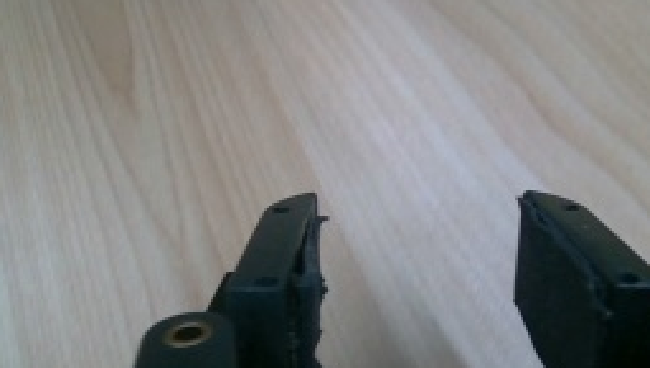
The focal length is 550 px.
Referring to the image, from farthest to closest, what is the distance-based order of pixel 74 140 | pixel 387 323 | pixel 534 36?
pixel 534 36, pixel 74 140, pixel 387 323

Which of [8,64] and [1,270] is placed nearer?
[1,270]

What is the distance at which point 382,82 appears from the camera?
0.541 feet

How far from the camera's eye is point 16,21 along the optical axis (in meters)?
0.177

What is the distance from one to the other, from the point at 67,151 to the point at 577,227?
0.129m

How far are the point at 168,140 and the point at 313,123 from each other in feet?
0.130

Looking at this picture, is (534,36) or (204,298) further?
(534,36)

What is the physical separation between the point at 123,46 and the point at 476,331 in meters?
0.130

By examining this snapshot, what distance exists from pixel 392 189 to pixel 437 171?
0.014 meters

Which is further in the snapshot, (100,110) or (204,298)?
(100,110)

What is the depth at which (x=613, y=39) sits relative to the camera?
0.576 ft

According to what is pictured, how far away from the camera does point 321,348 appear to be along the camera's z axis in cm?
12.4

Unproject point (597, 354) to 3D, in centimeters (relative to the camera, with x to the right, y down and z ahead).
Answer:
(3.4, 2.1, 6.6)

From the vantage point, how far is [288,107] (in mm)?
160

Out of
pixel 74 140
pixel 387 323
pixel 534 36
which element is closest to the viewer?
pixel 387 323

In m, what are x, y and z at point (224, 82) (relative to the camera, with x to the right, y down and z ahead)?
(-0.029, -0.029, 0.165)

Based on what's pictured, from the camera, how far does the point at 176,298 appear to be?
130 millimetres

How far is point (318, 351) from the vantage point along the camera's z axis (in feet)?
0.405

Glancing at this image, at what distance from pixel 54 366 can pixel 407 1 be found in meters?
0.145

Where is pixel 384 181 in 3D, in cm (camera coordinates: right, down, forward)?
(1.6, -0.1, 14.7)

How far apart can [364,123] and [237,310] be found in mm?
96

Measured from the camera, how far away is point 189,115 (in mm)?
158

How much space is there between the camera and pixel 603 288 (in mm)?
66
